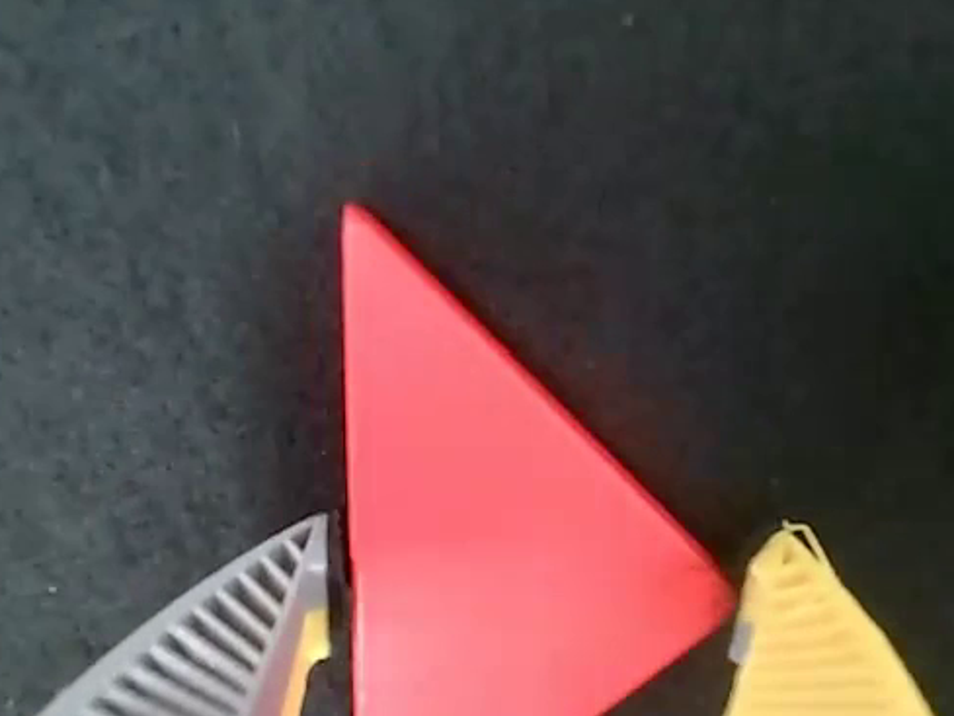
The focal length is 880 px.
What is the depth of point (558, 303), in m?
0.10
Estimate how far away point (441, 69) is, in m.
0.09
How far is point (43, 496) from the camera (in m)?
0.10
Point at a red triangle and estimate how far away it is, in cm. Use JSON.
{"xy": [527, 582], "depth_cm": 10.7}
